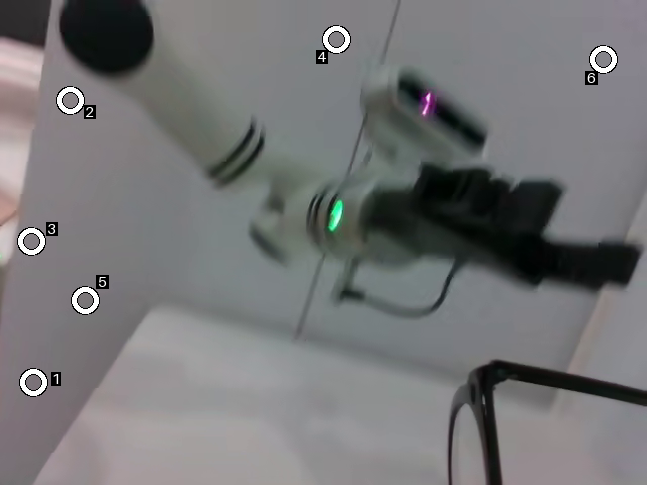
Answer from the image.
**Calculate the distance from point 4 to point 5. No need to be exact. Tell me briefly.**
Estimated: 40 cm.

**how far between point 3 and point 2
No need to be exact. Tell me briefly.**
16 cm

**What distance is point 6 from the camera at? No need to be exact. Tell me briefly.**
Estimated at 66 cm.

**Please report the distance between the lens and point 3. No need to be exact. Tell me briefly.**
Roughly 67 cm from the viewpoint.

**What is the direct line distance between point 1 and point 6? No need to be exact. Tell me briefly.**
approx 73 cm

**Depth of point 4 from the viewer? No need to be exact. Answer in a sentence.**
The camera is 63 cm from point 4.

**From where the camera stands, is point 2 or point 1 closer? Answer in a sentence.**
Point 2 is closer.

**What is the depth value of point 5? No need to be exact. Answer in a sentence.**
I'd estimate 69 cm.

